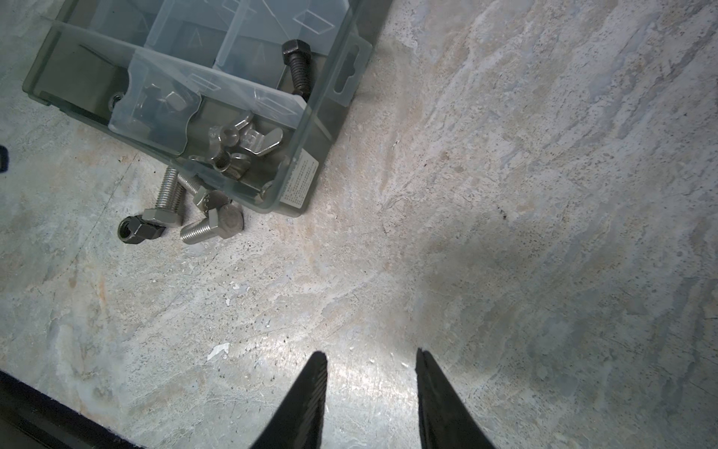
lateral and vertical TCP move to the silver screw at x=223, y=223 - left by 10.7 cm, up by 0.0 cm
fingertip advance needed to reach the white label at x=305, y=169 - 10.7 cm
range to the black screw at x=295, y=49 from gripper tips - 21.0 cm
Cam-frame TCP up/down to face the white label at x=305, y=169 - up
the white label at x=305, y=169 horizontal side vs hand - left
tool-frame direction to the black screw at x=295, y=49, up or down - up
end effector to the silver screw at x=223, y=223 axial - 10.9 cm
